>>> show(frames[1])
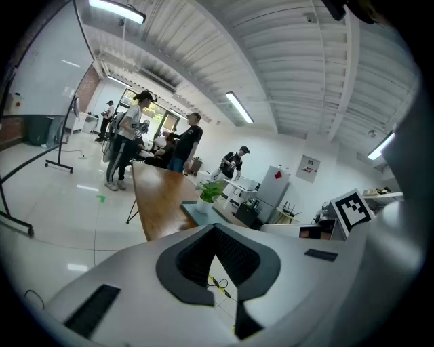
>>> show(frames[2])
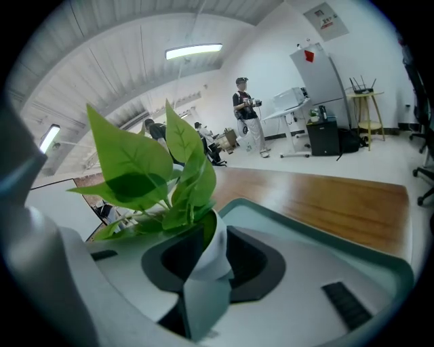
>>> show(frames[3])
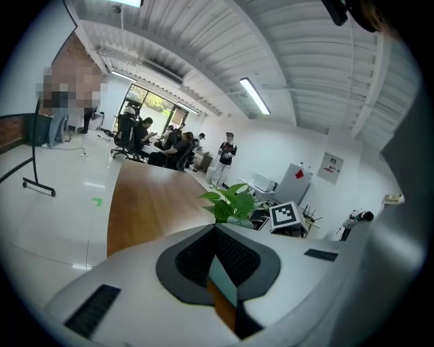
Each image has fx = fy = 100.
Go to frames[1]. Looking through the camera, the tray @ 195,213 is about 2 ft away.
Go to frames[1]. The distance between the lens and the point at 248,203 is 7 ft.
